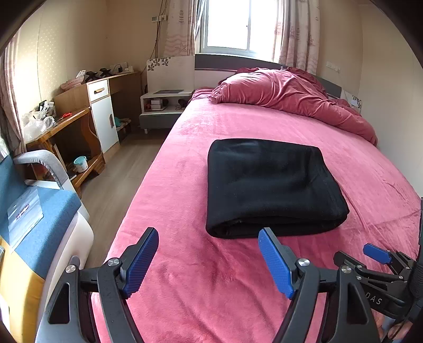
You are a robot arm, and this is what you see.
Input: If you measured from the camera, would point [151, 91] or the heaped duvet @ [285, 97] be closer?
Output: It looks like the heaped duvet @ [285, 97] is nearer.
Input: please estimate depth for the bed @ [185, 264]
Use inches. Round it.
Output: I'd estimate 9 in.
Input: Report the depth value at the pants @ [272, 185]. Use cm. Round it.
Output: It's roughly 28 cm from the lens.
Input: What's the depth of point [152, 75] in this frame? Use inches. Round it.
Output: It's 58 in away.
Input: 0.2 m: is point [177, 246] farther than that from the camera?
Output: yep
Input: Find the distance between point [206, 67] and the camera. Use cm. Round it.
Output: Its depth is about 142 cm.
